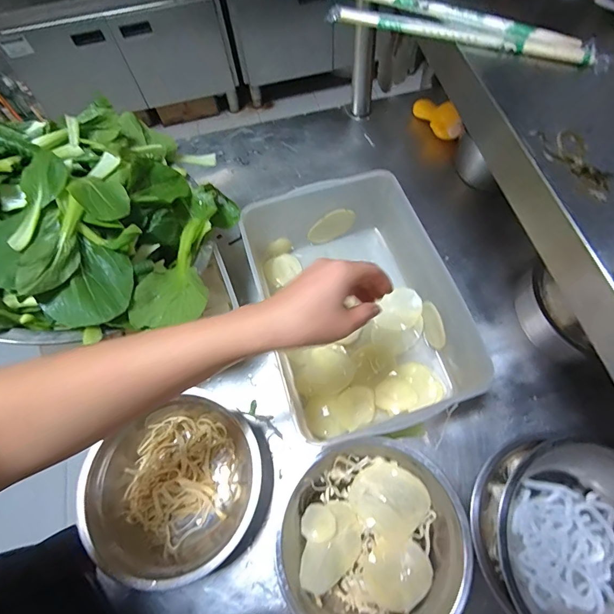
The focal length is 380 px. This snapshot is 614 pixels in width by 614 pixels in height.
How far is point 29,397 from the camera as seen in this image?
25.3cm

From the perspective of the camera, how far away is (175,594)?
422 mm

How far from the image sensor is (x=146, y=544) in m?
0.44

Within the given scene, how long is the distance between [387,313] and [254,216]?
227 mm

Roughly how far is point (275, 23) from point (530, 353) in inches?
62.00

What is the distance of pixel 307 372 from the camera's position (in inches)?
20.15

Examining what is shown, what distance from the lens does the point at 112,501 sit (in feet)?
1.46

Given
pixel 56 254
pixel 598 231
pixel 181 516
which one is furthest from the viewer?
pixel 181 516

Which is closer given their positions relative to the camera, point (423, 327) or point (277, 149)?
point (423, 327)

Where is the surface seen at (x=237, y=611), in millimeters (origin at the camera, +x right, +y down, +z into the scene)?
(-74, 327, 416)

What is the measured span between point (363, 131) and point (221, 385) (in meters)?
0.52

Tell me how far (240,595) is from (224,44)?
180.8 centimetres

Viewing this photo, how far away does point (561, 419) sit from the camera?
474 mm

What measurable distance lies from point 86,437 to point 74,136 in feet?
1.18

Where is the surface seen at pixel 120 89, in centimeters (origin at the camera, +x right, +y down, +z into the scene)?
(-83.0, -97.3, 171.4)

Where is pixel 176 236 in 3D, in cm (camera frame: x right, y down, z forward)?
(-15.5, -8.5, 45.7)

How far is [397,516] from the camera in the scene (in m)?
0.42

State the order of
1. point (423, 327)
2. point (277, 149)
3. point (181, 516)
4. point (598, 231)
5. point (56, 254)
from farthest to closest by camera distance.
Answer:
point (277, 149) → point (423, 327) → point (181, 516) → point (56, 254) → point (598, 231)

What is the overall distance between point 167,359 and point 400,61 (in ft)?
2.16

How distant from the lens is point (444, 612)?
362mm

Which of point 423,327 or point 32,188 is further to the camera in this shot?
point 423,327

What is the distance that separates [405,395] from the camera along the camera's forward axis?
0.49m

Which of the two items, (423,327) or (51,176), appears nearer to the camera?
(51,176)
